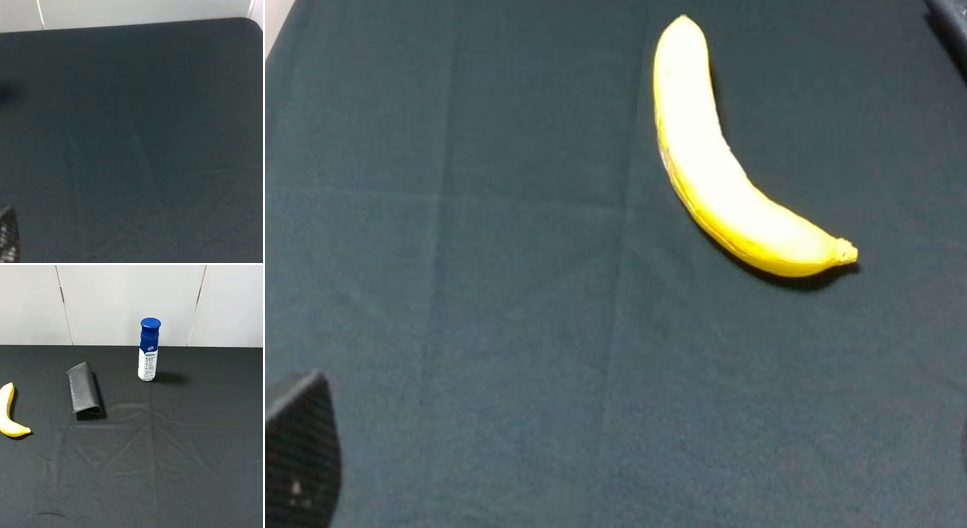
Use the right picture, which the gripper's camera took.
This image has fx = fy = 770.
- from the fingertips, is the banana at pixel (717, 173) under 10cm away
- No
